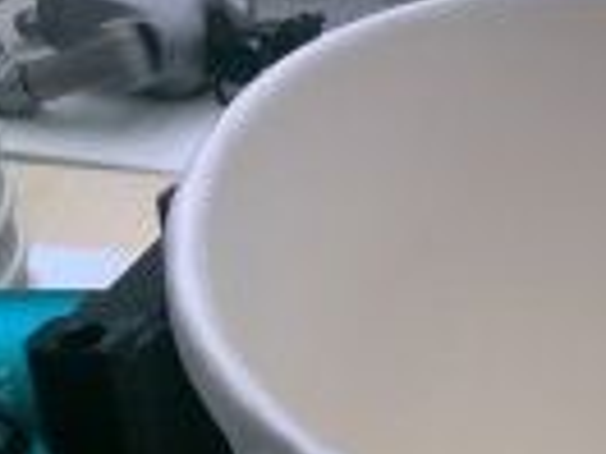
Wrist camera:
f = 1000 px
Give the depth of the surface at (x=153, y=121) relative to the camera. Tell me briefly.
The scene depth at the surface at (x=153, y=121) is 2.01 m.
What's the range from the camera to the surface at (x=20, y=171)? Answer in a sentence.
The z-distance from the camera to the surface at (x=20, y=171) is 0.70 m.
Which is farther away in this picture, the surface at (x=190, y=424) or the surface at (x=135, y=98)? Answer in a sentence.
In this photo, of the surface at (x=190, y=424) and the surface at (x=135, y=98), the more distant one is the surface at (x=135, y=98).
please estimate depth for the surface at (x=162, y=153)
Tell me briefly.
The surface at (x=162, y=153) is at a depth of 1.90 m.
